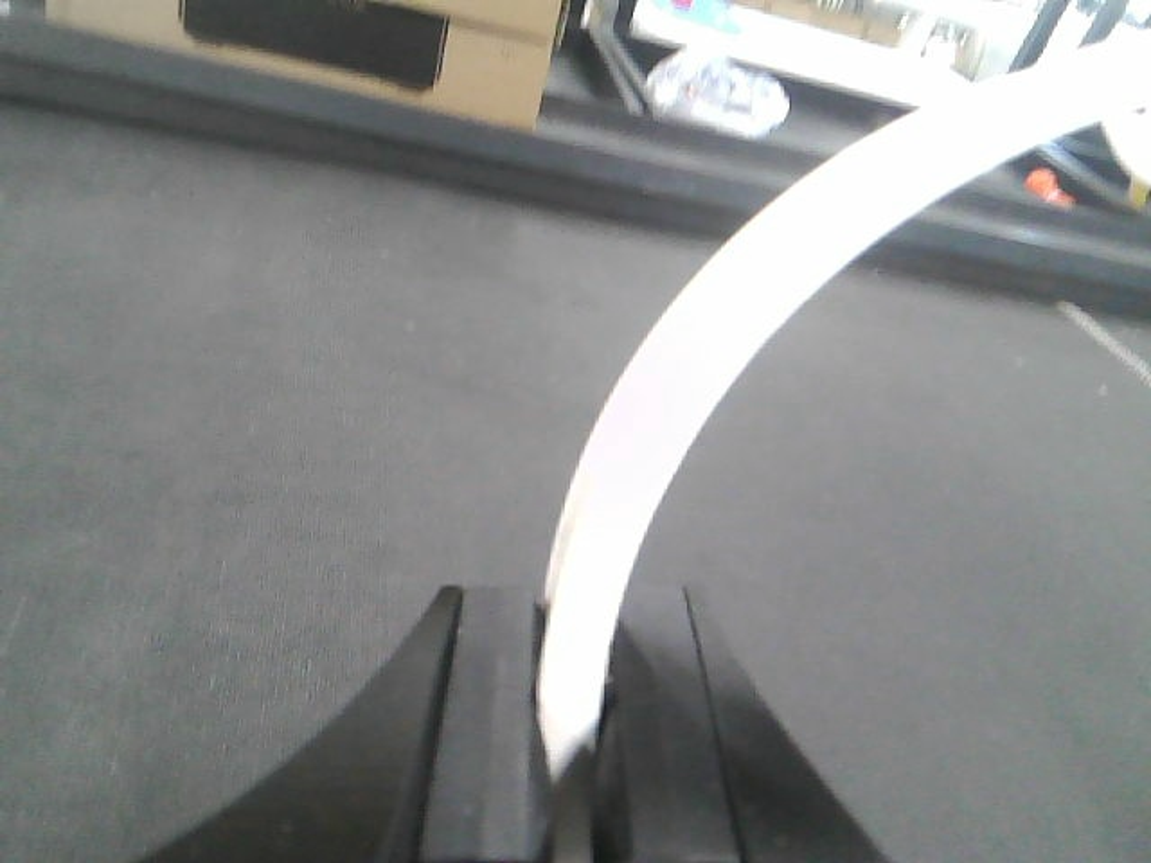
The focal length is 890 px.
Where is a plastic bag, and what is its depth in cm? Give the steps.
Location: (732, 112)
Opposite edges: (649, 75), (789, 110)
Size in pixels = √((789 - 649)² + (110 - 75)²) = 144 px
Real size ≈ 26.4 cm
Distance from the camera = focal length · real size / size in pixels = 890 · 26.4 / 144 = 163.2 cm
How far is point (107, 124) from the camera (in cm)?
83.4
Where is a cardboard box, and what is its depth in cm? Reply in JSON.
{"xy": [493, 58], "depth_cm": 88.4}
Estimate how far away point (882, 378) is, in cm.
85.5
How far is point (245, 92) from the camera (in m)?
0.837
